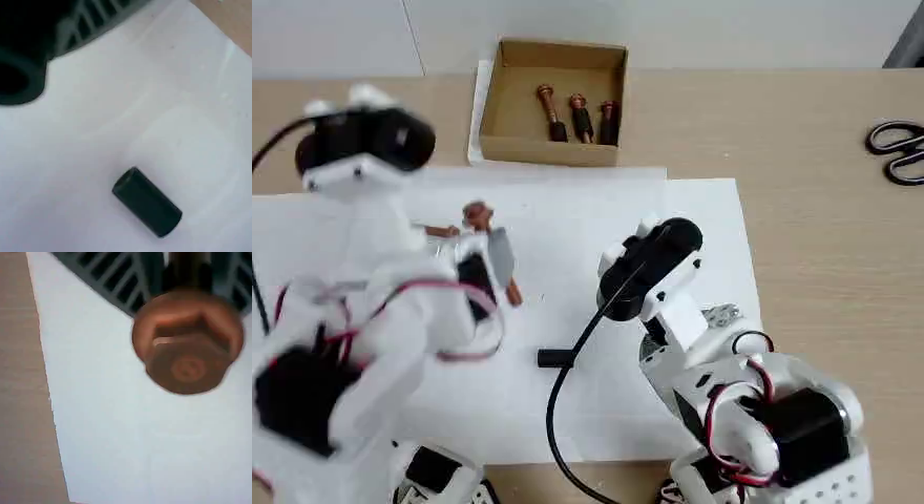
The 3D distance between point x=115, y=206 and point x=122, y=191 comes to 3 centimeters.
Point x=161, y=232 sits 25 centimeters from the camera.
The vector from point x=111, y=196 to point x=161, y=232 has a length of 6 centimeters.
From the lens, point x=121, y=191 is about 25 centimeters away.
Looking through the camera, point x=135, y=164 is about 27 centimeters away.
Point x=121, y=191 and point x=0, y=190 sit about 13 centimeters from each other.
